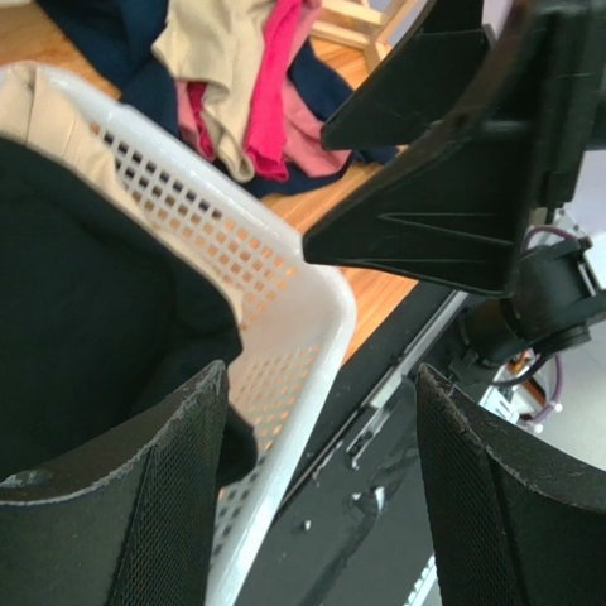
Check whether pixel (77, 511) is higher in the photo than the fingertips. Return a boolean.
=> False.
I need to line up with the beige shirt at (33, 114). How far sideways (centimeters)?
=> Should be 16.7 cm to the left.
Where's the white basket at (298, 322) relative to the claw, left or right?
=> Left, as far as I can tell.
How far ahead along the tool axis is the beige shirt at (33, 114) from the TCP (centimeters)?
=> Roughly 20.0 cm ahead of the tips.
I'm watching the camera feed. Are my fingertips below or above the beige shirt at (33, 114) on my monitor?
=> In the picture, the fingertips are below the beige shirt at (33, 114).
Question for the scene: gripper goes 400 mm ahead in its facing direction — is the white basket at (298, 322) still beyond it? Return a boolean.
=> false
